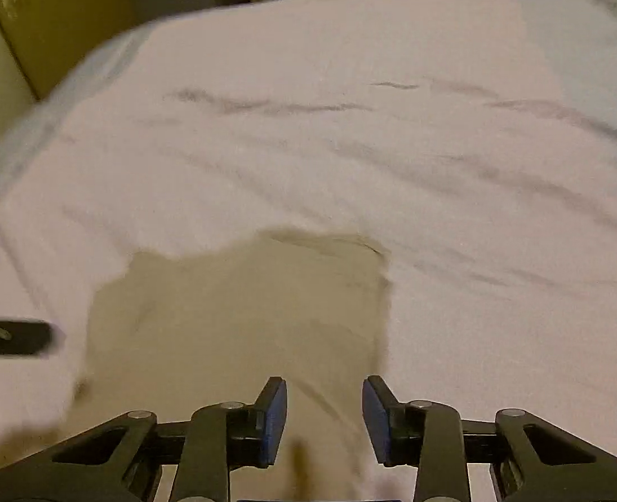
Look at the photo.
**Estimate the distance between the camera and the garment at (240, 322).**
around 29.7 centimetres

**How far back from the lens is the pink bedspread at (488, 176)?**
around 35.8 centimetres

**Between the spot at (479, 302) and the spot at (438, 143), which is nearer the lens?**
the spot at (479, 302)

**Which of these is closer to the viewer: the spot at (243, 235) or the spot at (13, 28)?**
the spot at (243, 235)

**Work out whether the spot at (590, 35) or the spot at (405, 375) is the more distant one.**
the spot at (590, 35)

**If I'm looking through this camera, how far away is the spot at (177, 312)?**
around 32.0 centimetres

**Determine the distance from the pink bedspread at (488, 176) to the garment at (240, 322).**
around 25.4 centimetres

